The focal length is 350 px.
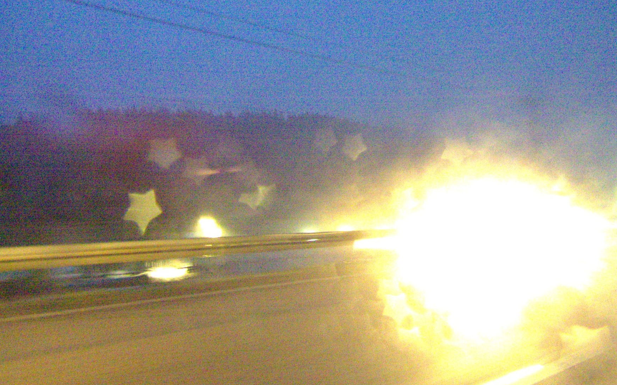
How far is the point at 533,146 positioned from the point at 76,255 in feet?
66.4

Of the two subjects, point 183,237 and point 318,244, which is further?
point 318,244

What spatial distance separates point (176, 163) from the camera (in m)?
21.7

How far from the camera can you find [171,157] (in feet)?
71.0

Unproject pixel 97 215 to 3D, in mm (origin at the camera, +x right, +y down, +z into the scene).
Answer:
(-13090, 1387, 21586)

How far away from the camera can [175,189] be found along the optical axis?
71.1 feet

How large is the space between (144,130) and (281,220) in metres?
18.9

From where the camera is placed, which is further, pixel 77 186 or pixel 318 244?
pixel 77 186

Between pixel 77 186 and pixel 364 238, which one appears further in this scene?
pixel 77 186

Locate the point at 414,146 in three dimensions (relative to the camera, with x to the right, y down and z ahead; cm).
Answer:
(306, -127, 998)

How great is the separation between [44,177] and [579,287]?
82.2 ft

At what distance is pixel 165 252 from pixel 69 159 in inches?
859

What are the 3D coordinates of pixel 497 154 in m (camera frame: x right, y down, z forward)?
(4.96, -0.96, 9.08)

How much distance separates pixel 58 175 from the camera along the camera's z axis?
21529 mm

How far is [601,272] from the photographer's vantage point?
21.7 ft

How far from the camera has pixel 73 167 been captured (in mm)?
23089

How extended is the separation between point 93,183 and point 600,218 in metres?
24.9

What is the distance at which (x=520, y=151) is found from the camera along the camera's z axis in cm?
1846

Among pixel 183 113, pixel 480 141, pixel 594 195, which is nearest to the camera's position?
pixel 594 195

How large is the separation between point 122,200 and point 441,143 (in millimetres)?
21409

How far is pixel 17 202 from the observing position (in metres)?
17.4

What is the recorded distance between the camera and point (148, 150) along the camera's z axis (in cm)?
1940

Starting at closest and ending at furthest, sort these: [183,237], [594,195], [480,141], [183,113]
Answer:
[183,237], [594,195], [480,141], [183,113]
